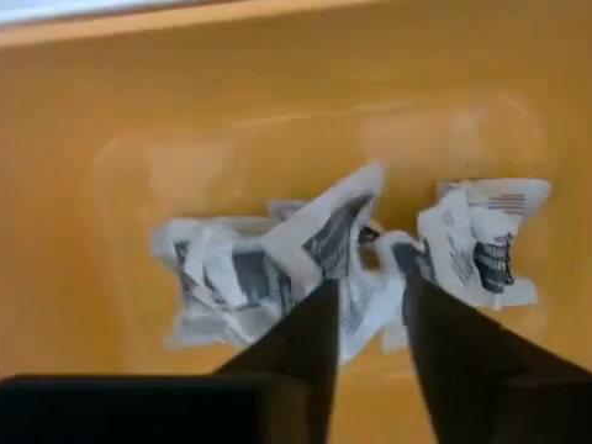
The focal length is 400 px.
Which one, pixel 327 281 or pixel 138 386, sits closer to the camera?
pixel 138 386

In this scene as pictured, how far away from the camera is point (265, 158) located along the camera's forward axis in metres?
0.155

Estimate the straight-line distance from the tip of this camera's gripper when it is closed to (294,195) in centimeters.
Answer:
6.2

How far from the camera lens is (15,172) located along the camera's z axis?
0.426ft

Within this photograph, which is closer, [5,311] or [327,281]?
[327,281]

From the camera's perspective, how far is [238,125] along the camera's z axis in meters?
0.153

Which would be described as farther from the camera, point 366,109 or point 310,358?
point 366,109

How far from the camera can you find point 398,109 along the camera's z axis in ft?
0.481

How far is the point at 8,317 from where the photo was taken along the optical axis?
12.8cm

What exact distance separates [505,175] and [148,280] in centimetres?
15.0

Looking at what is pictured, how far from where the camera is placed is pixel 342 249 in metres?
0.132

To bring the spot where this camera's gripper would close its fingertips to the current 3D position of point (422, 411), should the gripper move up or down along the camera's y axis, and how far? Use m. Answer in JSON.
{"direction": "down", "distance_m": 0.058}

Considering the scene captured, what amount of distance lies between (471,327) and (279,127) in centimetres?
10.6

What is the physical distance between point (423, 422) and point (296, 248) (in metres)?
0.088

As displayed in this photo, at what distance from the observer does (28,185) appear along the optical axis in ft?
0.447

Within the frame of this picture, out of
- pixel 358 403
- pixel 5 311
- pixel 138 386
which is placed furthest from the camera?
pixel 358 403

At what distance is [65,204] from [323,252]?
97 mm

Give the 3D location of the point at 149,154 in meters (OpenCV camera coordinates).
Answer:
(-0.056, -0.026, 0.159)

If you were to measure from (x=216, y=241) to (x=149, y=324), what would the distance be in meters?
0.061

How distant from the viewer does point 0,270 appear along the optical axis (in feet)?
0.419

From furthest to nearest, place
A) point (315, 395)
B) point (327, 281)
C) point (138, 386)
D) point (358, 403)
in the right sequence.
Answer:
point (358, 403)
point (327, 281)
point (315, 395)
point (138, 386)

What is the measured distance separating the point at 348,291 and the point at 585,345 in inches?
4.02

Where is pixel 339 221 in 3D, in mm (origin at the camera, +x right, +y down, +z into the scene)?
(15, 0, 132)

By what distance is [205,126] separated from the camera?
15.4 centimetres

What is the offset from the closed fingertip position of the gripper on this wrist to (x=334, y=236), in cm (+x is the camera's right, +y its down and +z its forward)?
(-0.8, -1.4, 2.4)

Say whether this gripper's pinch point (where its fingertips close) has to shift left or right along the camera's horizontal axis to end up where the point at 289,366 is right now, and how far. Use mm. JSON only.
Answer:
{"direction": "left", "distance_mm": 22}

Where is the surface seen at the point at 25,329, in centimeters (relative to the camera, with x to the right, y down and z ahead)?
(-8.5, 3.4, 13.3)
